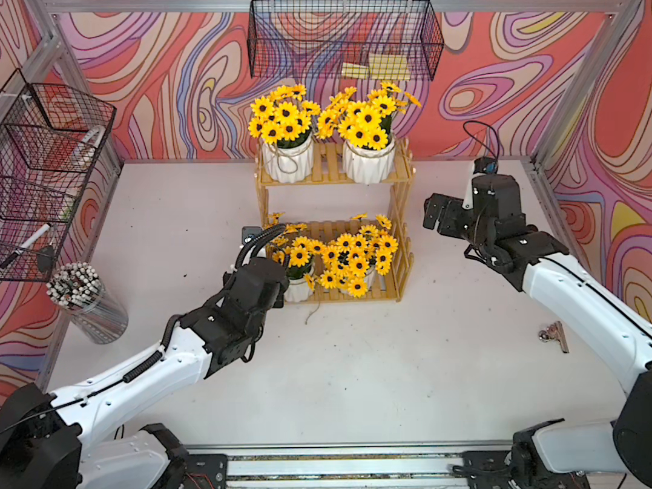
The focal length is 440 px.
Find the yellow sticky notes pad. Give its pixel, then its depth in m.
(396, 67), 0.847 m
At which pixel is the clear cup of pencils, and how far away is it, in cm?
(76, 287), 77.1 cm
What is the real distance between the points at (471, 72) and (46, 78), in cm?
93.8
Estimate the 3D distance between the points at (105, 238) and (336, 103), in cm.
70.2
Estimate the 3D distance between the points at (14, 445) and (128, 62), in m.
0.830
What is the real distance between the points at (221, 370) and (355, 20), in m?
0.771
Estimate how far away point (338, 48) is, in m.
1.029
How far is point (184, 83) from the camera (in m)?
1.083
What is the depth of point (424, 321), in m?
0.924
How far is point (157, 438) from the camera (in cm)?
65.1
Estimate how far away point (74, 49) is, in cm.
99.9
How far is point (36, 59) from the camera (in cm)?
88.6
